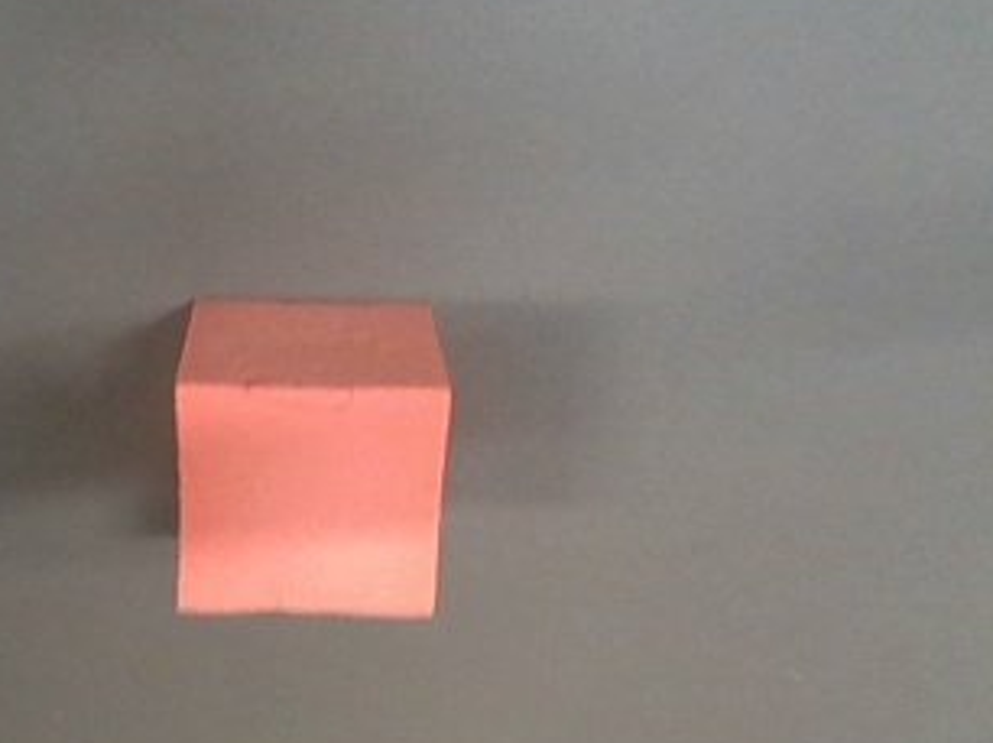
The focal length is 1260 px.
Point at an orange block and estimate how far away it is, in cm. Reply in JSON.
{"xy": [309, 403], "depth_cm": 28.8}
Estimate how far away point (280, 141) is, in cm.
32.6
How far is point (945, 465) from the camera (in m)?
0.359
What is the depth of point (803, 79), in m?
0.319
